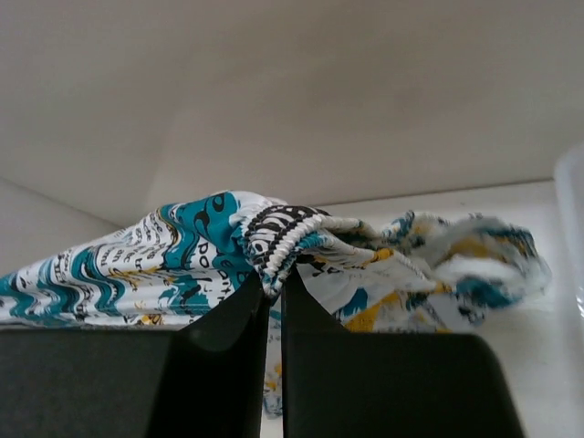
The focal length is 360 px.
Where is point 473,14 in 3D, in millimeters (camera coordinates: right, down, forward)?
(133, -155, 259)

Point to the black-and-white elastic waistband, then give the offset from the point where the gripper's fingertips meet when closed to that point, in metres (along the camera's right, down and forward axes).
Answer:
[279,240], offset (0.002, -0.011, -0.032)

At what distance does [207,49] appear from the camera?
32.2 cm

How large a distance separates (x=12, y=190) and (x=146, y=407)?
911 mm

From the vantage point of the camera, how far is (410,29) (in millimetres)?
278

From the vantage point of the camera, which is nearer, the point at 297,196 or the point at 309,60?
the point at 309,60

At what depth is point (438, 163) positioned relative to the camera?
1.516ft

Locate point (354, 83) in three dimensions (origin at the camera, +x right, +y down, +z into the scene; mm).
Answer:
(60, -135, 341)

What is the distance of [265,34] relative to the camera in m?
0.30

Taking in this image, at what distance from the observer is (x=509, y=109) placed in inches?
13.82

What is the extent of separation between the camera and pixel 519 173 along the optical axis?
0.46m

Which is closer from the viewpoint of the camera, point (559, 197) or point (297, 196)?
point (559, 197)

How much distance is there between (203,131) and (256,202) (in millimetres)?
352

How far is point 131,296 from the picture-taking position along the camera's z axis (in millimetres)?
184

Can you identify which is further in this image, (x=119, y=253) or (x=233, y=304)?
(x=119, y=253)

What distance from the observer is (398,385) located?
1.21 inches

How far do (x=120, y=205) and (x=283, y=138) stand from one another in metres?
0.49

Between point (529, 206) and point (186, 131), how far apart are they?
46.5cm
